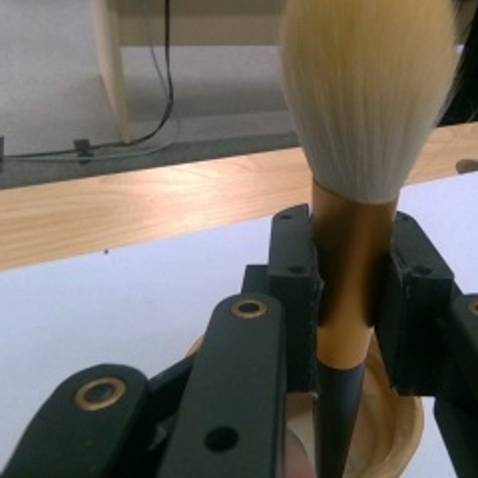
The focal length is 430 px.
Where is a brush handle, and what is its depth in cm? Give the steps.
Position in the image: (335, 403)
Edge pixels: (315, 417), (355, 421)
Apparent size = sqrt((355 - 315)**2 + (421 - 417)**2) = 40 px
Actual size ~ 1.1 cm
Depth = focal length * actual size / apparent size = 430 * 1.1 / 40 = 11.8 cm
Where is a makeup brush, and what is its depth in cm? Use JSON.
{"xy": [369, 54], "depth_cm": 7.1}
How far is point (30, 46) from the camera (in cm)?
202.3
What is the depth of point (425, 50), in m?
0.073
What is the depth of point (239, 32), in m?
1.446
